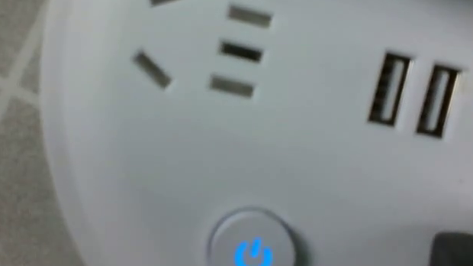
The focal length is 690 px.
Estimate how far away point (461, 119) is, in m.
0.120
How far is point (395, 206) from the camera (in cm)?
12.1
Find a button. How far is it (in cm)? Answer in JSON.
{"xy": [252, 248], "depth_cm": 11.9}
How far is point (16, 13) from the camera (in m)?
0.142
